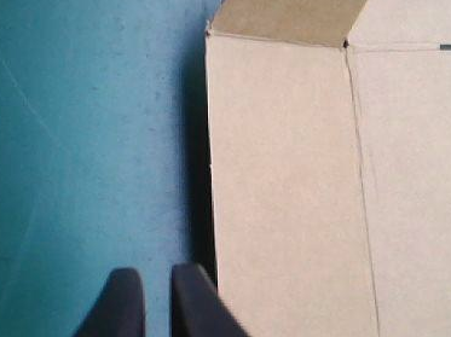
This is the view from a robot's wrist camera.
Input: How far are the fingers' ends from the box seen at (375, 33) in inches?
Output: 11.5 in
